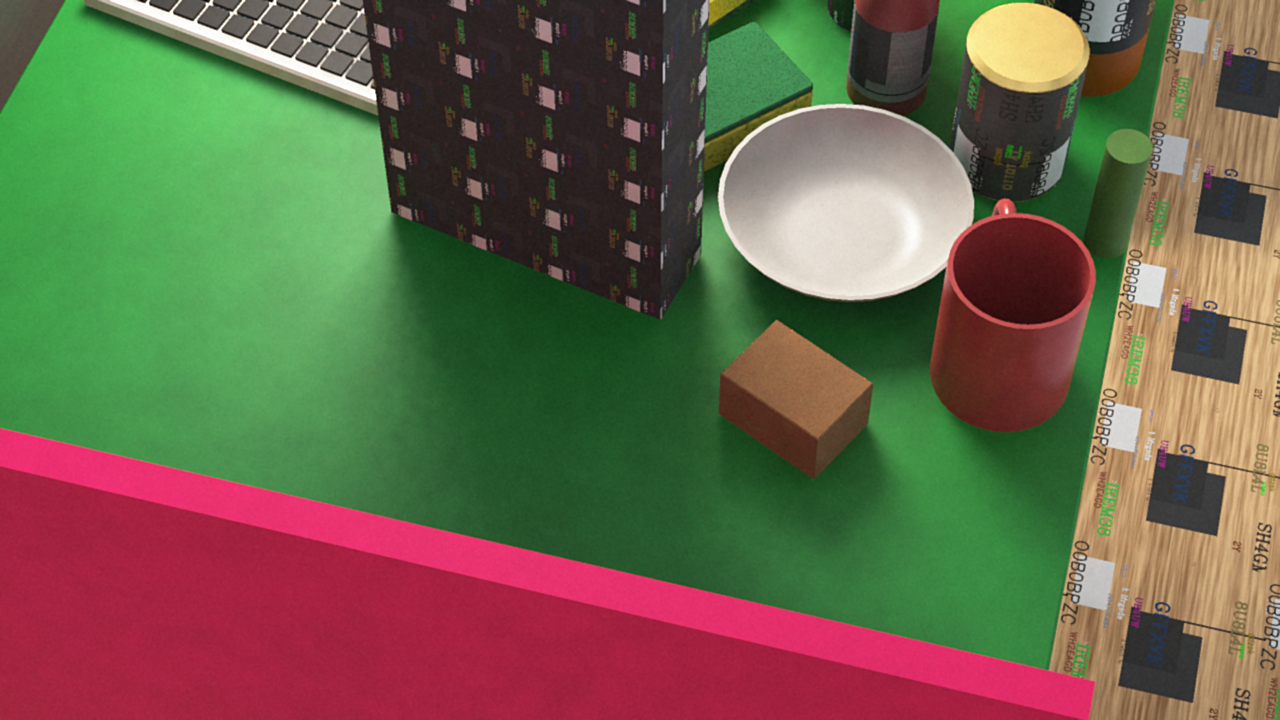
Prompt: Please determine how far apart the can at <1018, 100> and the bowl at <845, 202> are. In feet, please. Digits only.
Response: 0.4

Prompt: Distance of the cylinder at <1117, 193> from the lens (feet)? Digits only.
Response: 4.6

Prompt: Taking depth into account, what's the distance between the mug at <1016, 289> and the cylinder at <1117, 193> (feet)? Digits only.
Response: 0.3

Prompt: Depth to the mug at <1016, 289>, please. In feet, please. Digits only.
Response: 4.6

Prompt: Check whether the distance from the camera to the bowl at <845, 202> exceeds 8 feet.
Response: nope

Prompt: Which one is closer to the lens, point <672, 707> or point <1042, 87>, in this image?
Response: point <672, 707>

